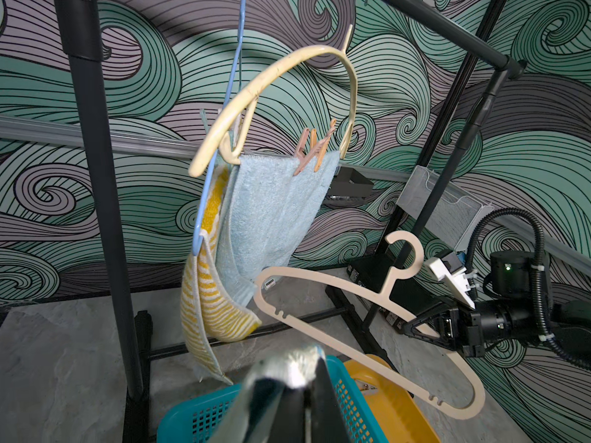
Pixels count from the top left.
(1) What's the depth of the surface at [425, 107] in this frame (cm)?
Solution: The camera is 80.9 cm from the surface at [425, 107].
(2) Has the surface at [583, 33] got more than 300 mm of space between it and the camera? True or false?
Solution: True
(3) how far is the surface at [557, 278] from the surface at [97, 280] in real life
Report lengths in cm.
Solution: That's roughly 118.1 cm.
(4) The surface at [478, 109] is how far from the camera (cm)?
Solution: Close to 44.1 cm.
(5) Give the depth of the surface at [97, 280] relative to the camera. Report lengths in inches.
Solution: 26.2 in.
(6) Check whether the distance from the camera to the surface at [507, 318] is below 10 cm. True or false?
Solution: False
